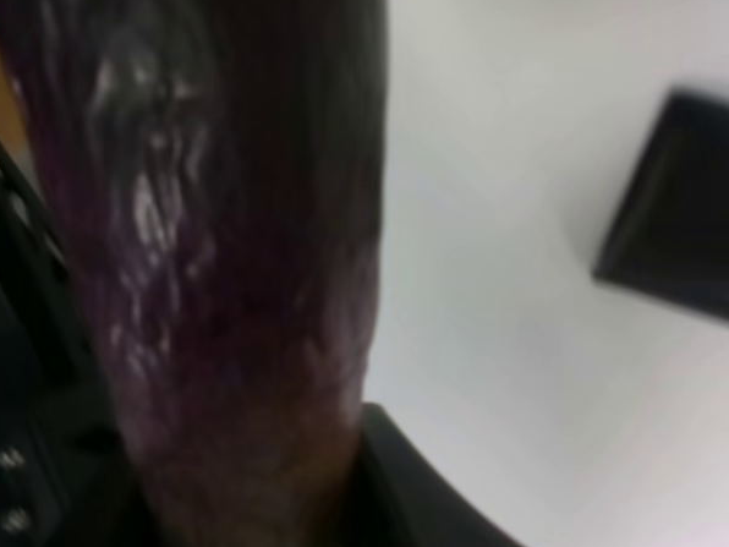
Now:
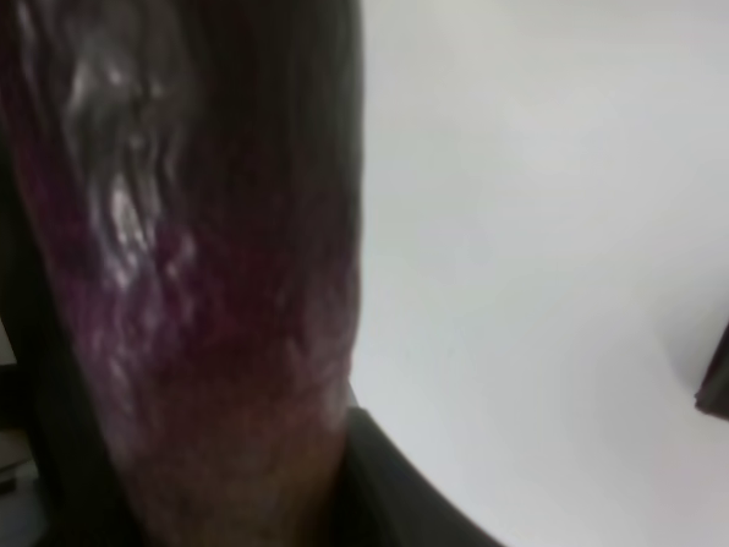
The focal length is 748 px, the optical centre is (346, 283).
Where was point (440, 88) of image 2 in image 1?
out of view
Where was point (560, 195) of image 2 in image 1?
[448, 69]
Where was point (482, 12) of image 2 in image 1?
out of view
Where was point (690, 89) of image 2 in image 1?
out of view
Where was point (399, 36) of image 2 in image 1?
out of view
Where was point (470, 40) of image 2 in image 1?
out of view
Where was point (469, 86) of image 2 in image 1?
out of view
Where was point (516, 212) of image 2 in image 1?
[405, 90]
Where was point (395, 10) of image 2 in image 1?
out of view
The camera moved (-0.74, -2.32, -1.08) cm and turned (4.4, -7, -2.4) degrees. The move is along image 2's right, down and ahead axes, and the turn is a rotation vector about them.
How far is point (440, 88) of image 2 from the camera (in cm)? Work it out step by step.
Match in image 1: out of view, so can't triangulate
Estimated depth ≈ 33.1 cm
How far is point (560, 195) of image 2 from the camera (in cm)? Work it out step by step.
Match in image 1: (448, 69)
Lens distortion: small
With the camera's turn undone = (448, 69) rotated by (-4.4, 7, 2.4) degrees = (548, 132)
Disparity in y = 132 − 195 = -63 px
Pixels from centre = 132 − 283 = -151 px
Depth = (focal length × move down − pixels from centre × move ahead) ÷ disparity = (748 × (-2.32) − (-151) × (-1.08)) ÷ (-63) = (-1735.36 − 163.08) ÷ (-63) = -1898.44 ÷ (-63) = 30.1 cm
